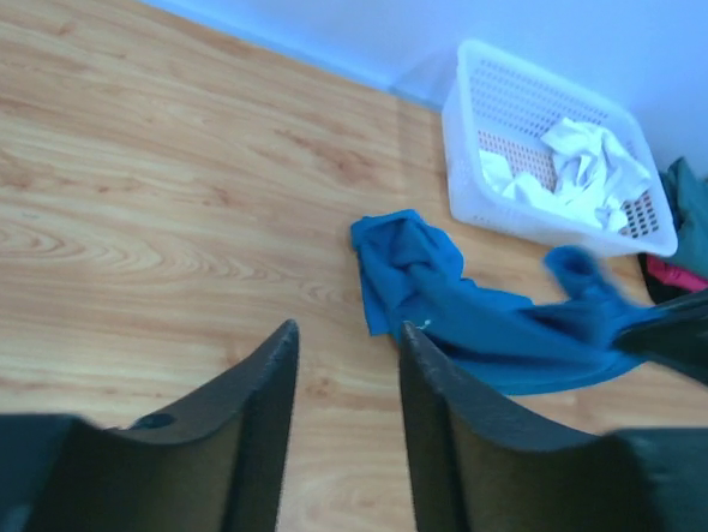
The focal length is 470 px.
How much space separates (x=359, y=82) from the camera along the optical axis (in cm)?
65.9

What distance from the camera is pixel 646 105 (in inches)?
28.57

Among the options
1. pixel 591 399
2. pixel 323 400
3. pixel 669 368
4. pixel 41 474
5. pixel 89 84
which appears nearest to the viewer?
pixel 41 474

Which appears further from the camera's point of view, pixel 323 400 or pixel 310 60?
pixel 310 60

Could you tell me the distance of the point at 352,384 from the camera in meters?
0.472

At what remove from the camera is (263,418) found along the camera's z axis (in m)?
0.087

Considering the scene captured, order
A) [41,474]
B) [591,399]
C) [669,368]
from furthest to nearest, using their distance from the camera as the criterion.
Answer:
[591,399]
[669,368]
[41,474]

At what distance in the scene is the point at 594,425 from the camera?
23.12 inches

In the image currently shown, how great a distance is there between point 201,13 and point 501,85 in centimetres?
42.0

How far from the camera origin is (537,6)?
58.5cm

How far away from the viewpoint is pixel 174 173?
1.584 ft

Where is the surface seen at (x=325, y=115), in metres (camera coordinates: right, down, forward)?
(-0.036, -0.194, 0.606)

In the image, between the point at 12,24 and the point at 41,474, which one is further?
the point at 12,24

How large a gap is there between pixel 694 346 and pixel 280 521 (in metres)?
0.336

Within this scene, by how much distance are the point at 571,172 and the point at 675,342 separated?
571mm

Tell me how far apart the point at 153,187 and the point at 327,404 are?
0.903 feet

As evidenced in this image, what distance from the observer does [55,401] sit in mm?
361

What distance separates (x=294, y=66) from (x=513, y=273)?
40.2 centimetres

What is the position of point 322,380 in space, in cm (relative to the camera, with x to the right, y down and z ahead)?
(-3.1, 11.2, 46.1)

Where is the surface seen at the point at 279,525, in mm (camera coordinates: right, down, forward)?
(-63, 219, 391)

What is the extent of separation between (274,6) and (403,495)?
1.926ft

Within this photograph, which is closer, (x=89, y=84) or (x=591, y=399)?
(x=89, y=84)

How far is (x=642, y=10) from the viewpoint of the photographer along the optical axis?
58.8 cm
